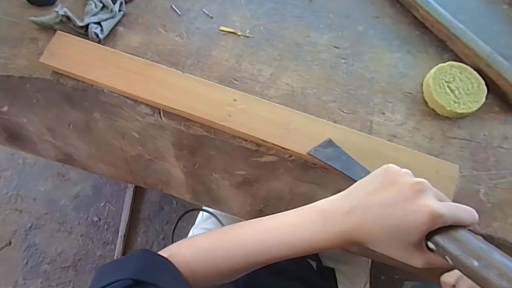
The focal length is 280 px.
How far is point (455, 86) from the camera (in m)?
0.390
